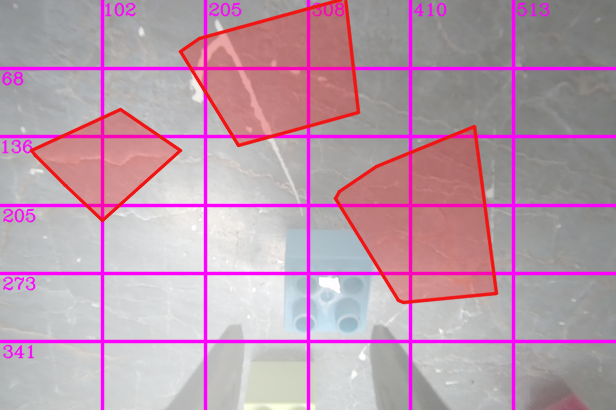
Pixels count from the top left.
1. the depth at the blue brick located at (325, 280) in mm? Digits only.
96
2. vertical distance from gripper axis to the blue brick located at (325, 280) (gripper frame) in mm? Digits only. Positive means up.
+16
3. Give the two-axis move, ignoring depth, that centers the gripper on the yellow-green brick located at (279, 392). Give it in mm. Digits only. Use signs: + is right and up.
(-14, -45)
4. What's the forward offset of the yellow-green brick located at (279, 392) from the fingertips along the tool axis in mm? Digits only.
7
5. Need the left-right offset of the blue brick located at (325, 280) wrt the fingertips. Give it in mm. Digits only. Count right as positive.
+5
